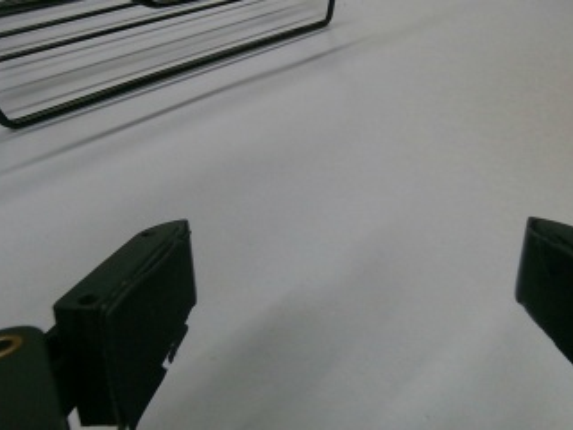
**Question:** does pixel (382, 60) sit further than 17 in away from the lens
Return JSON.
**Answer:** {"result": false}

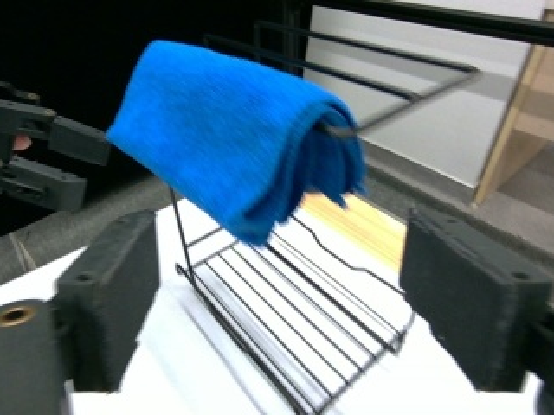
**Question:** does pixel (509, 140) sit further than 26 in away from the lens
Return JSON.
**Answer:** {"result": true}

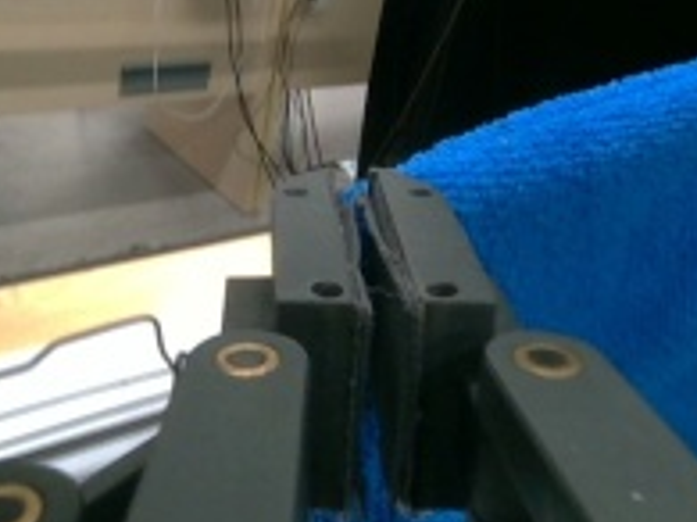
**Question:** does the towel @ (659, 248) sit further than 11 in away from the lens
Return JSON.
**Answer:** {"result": false}

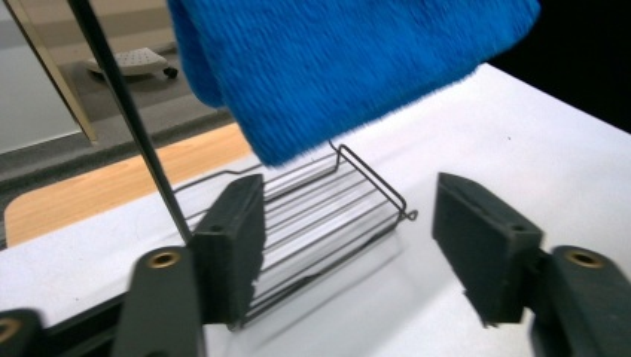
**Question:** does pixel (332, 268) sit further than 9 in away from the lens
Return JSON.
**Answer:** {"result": true}

